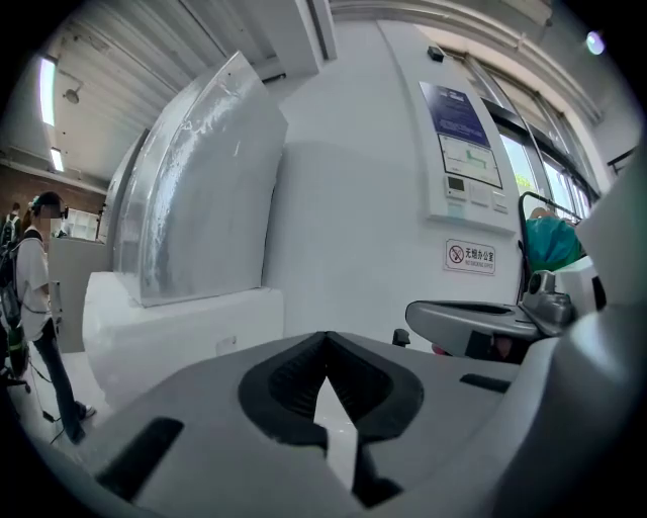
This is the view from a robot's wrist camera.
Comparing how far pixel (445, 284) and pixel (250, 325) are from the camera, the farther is pixel (445, 284).
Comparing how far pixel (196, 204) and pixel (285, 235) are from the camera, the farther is pixel (285, 235).
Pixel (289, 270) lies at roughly 55 centimetres from the camera.
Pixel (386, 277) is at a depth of 49 centimetres.
